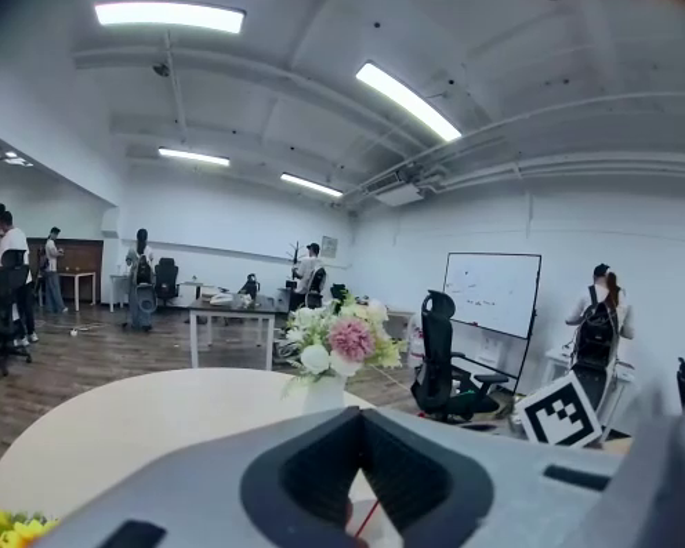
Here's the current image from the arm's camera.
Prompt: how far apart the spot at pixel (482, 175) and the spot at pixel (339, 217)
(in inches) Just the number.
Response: 144.9

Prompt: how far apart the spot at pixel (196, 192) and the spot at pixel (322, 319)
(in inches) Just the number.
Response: 191.8

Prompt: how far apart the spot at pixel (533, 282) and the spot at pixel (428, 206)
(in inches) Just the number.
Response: 93.9

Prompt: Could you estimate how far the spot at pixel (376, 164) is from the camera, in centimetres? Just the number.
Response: 379.3

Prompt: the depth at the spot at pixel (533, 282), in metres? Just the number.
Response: 1.583

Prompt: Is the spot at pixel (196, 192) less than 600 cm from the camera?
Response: yes

